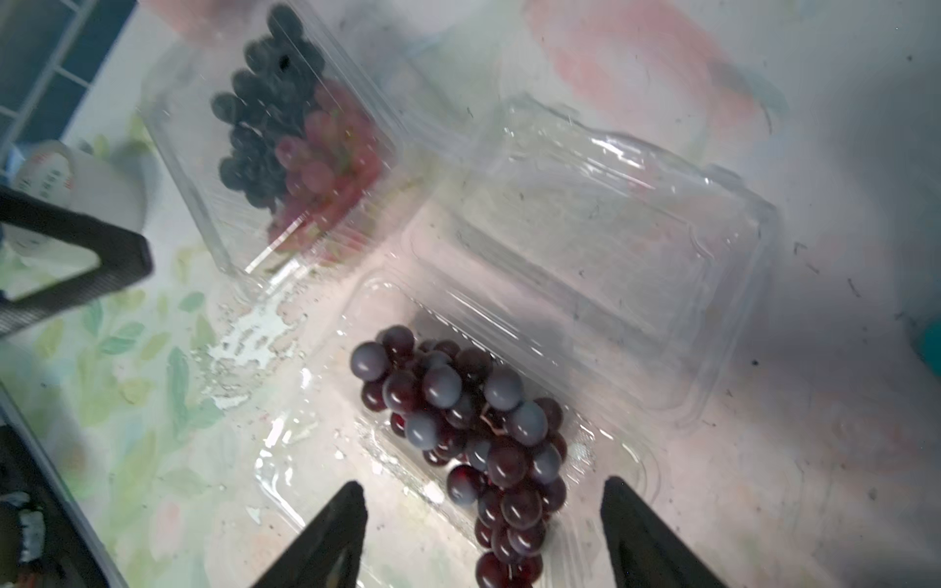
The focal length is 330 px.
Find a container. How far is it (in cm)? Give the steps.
Pixel: (583, 256)
Opposite edges: (360, 283), (661, 439)
Span in the image = √((661 - 360)² + (439 - 283)²) = 339 px
Real span ≈ 21.2 cm
Distance = focal length · real span / span in the image = 330 · 21.2 / 339 = 20.6 cm
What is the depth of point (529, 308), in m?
0.210
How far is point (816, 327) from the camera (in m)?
0.176
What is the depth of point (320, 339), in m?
0.241
